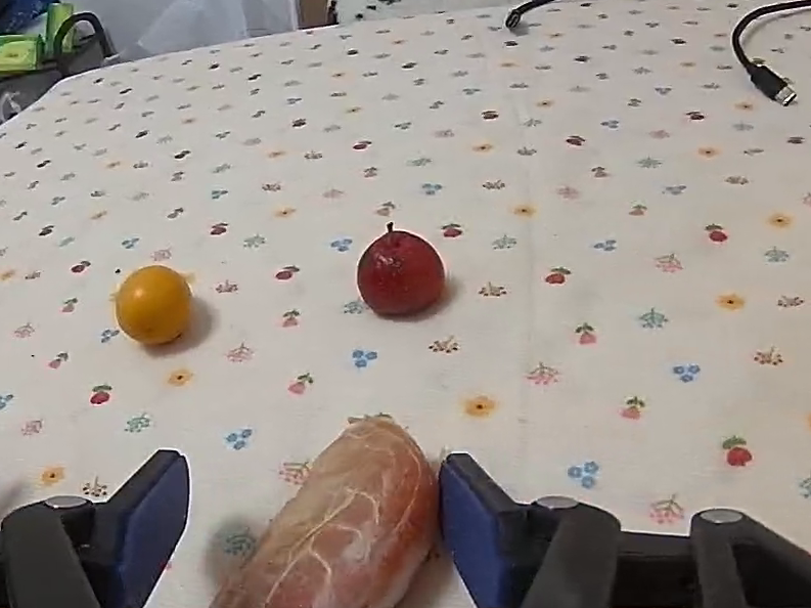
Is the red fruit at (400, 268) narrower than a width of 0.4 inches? Nope
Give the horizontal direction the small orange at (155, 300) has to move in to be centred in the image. Right
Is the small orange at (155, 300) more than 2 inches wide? Nope
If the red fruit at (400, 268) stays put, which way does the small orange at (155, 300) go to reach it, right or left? Right
